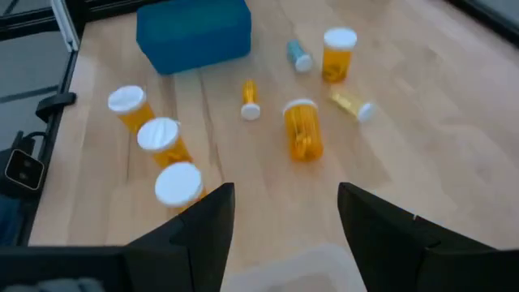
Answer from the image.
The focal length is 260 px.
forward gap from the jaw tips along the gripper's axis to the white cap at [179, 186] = 12.2 cm
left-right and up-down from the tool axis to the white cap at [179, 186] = left: 8.7 cm and down: 6.4 cm
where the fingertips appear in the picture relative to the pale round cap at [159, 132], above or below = below
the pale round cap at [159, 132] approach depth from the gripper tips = 17.9 cm
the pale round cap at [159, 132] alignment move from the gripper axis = left: 12.2 cm and down: 3.0 cm
